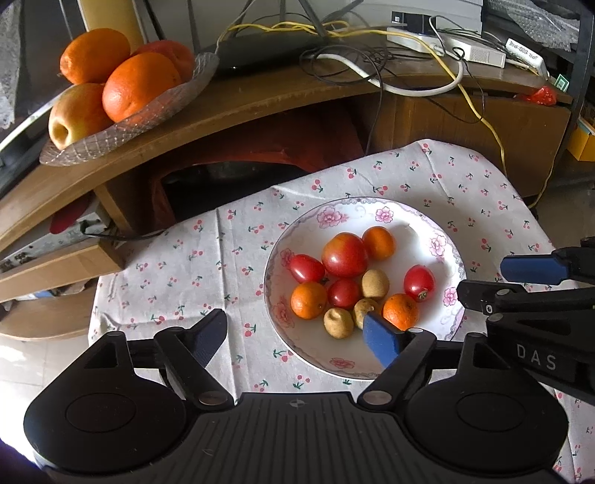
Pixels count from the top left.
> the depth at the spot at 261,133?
36.9cm.
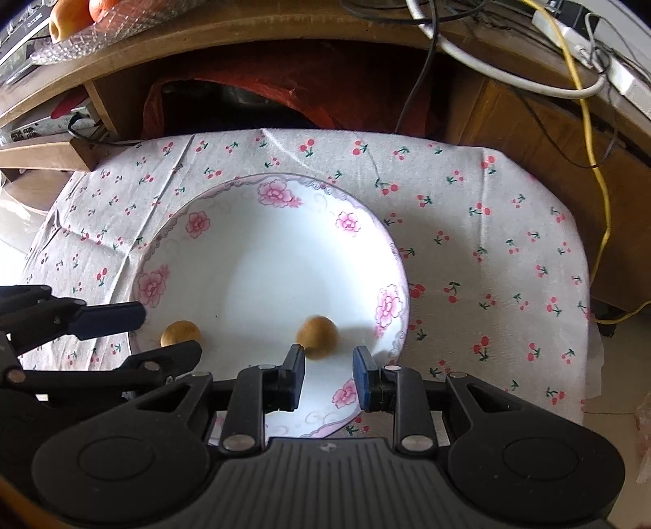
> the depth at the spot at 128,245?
23.1cm.
